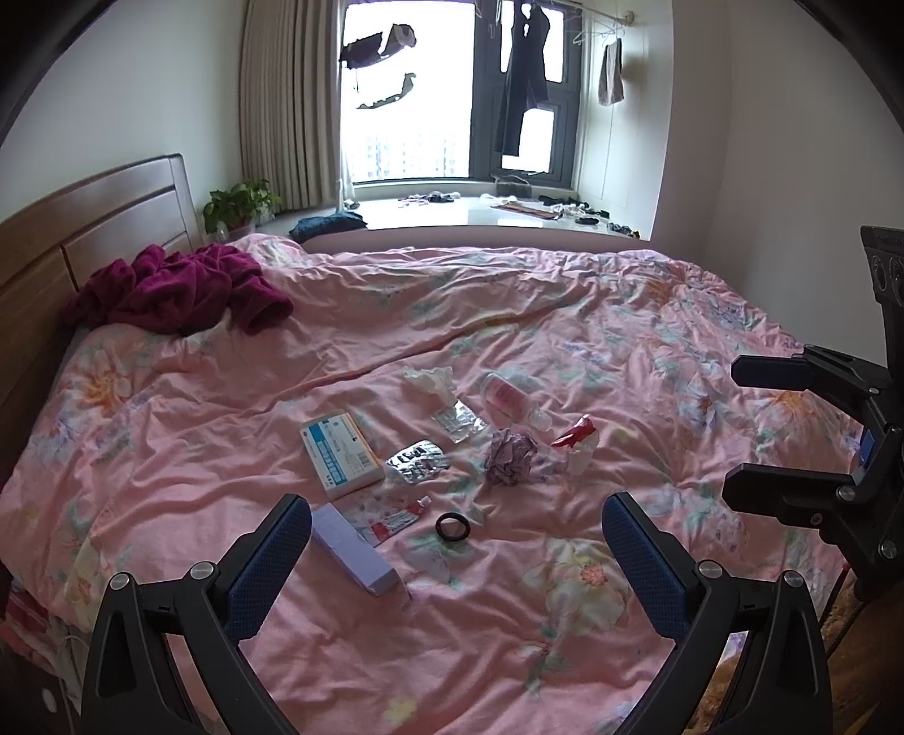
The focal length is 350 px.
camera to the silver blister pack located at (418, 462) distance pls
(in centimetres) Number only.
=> 40.9
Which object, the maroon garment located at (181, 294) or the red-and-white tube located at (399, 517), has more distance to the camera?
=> maroon garment
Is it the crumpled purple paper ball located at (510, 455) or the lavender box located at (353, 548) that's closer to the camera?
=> lavender box
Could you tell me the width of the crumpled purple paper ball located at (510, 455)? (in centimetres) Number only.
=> 5.3
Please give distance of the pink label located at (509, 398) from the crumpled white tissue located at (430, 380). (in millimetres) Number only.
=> 119
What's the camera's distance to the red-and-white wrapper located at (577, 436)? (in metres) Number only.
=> 0.405
